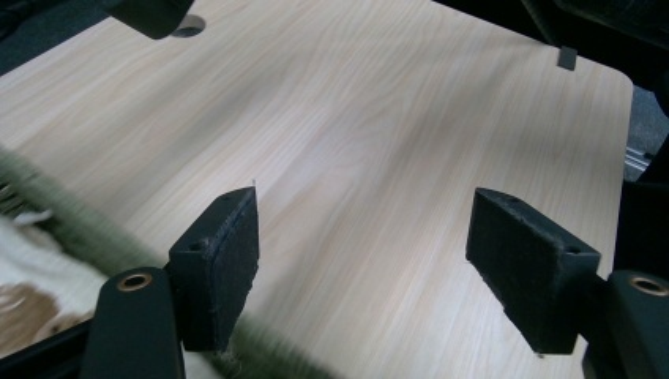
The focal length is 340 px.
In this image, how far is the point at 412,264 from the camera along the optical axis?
10.96 inches

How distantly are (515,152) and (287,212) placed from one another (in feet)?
0.79

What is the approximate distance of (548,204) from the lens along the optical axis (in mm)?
320

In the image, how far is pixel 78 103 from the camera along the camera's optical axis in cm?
34.0

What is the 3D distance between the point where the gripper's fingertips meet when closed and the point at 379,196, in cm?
20.0

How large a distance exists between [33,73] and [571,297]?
48.4 centimetres

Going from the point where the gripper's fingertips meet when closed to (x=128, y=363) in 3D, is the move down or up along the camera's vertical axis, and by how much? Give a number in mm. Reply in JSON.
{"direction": "down", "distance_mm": 18}

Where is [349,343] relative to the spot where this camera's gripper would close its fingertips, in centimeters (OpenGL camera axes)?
(0.1, -10.4, -13.1)

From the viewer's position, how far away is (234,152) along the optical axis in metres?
0.32

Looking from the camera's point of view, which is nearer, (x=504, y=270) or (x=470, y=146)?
(x=504, y=270)

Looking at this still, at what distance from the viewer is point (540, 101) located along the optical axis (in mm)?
396

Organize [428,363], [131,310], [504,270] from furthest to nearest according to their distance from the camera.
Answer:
[428,363] > [504,270] > [131,310]

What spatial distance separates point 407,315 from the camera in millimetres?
257

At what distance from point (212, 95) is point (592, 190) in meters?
0.40

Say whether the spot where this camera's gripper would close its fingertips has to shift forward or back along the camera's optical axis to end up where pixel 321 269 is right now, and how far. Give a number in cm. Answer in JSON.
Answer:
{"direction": "forward", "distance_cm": 15.8}

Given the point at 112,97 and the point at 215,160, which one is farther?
the point at 112,97

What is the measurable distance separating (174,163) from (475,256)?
0.936 feet

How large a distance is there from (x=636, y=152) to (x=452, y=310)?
4.973ft

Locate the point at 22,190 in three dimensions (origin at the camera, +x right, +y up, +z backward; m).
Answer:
(-0.250, -0.001, -0.273)

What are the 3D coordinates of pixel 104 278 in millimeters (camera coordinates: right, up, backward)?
(-168, -66, -249)

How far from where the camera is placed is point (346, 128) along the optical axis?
0.35m

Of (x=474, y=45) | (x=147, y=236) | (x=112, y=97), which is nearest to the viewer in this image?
(x=147, y=236)

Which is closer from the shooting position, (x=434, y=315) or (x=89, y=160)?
(x=434, y=315)

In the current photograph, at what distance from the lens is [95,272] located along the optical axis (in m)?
0.25

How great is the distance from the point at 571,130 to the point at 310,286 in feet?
1.10

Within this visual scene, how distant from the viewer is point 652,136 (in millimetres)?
1342

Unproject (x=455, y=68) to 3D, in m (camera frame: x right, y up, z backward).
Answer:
(0.149, 0.146, -0.415)
